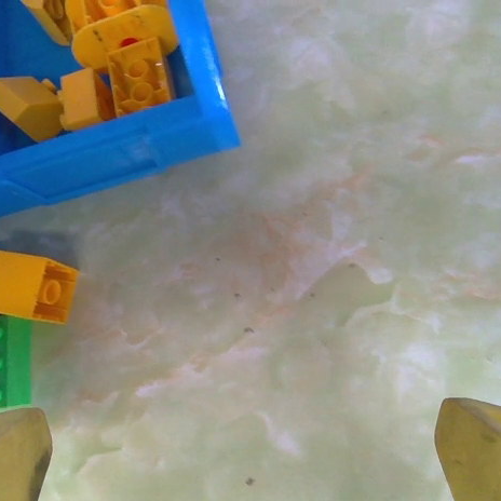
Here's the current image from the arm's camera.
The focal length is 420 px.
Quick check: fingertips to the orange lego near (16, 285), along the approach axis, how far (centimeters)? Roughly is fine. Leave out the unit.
12

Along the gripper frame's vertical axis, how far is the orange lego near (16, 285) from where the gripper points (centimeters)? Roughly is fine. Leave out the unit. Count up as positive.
-3

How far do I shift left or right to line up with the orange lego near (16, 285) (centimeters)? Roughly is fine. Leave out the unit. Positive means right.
-11

